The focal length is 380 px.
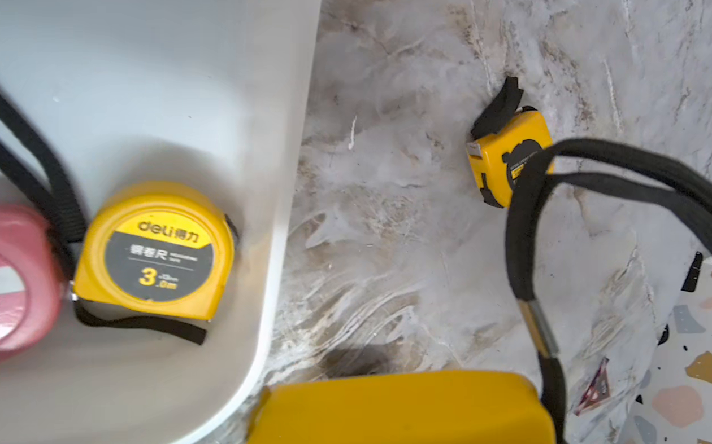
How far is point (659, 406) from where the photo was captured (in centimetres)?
48.2

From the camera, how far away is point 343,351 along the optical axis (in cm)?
26.2

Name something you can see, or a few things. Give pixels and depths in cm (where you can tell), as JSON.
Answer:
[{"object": "tabletop", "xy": [432, 27], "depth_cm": 22.5}, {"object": "big yellow tape measure", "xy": [402, 443], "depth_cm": 6.7}, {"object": "storage box", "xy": [286, 115]}]

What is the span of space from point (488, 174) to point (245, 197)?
14.7 centimetres

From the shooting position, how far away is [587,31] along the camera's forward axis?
26.9 centimetres

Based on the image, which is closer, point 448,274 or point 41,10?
point 41,10

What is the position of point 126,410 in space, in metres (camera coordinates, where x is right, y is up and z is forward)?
(-0.098, -0.077, 0.179)

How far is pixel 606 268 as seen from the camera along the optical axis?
1.157ft

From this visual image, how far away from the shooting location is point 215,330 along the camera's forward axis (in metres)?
0.205

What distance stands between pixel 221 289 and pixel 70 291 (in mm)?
63

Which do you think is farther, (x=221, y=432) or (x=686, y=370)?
(x=686, y=370)

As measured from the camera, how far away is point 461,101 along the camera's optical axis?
24.6 centimetres

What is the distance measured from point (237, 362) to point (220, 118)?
10.8 cm

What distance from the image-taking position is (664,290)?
41.3 centimetres

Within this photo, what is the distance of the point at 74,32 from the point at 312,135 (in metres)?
0.102

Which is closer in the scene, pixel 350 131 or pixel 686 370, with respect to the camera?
pixel 350 131

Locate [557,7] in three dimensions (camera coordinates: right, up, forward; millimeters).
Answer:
(142, 141, 253)

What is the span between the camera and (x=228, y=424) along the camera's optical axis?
0.245 m
